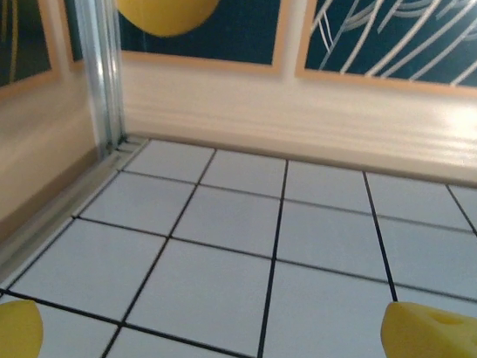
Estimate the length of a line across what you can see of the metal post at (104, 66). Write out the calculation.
True size ≈ 4.9 cm
Endpoints: (85, 69), (119, 64)
Size in pixels = √((119 - 85)² + (69 - 64)²) = 34 px
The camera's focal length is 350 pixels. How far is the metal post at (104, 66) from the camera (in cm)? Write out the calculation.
Distance from the camera = focal length × true size / size in pixels = 350 × 4.9 / 34 = 50.4 cm
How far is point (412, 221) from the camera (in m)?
0.366
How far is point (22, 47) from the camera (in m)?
0.364
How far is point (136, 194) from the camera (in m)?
0.387
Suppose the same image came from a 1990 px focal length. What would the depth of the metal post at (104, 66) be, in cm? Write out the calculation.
Distance from the camera = focal length × true size / size in pixels = 1990 × 4.9 / 34 = 286.8 cm
